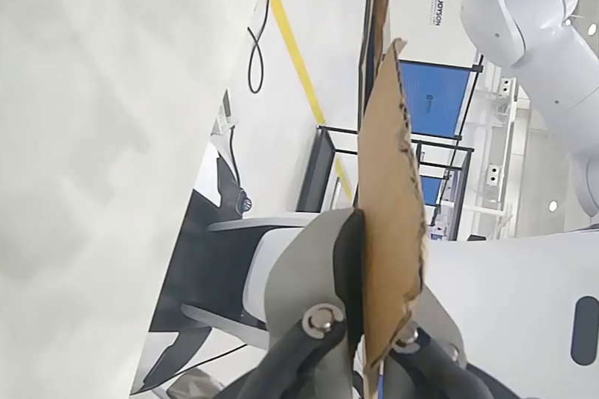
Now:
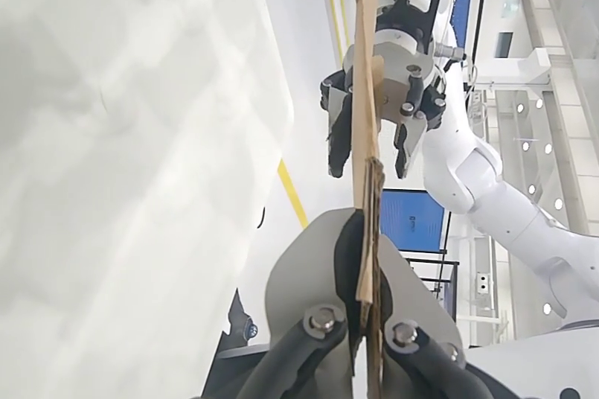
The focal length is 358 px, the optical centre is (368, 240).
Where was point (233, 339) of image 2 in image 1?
[223, 211]
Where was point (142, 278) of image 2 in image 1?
[51, 120]
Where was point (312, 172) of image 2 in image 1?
[319, 32]
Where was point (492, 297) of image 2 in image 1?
[501, 190]
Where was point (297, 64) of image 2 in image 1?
out of view
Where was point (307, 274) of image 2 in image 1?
moved
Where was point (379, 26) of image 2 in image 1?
out of view
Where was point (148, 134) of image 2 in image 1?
out of view
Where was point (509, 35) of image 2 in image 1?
out of view
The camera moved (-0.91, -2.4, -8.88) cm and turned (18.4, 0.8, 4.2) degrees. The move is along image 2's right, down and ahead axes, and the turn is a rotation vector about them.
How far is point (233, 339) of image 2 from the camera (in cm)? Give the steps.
Match in image 1: (223, 211)
Lens distortion: small
Without the rotation = (223, 211) rotated by (-18.4, -0.8, -4.2) degrees = (215, 339)
Disparity in x = 215 − 233 = -18 px
Pixels from centre = 215 − 368 = -153 px
Depth = (focal length × move right − pixels from centre × move ahead) ÷ disparity = (358 × (-0.91) − (-153) × (-8.88)) ÷ (-18) = (-325.78 − 1358.64) ÷ (-18) = -1684.42 ÷ (-18) = 93.6 cm
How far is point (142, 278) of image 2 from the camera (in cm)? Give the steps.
Match in image 1: (51, 120)
Lens distortion: too large to triangulate
Depth ≈ 32.3 cm
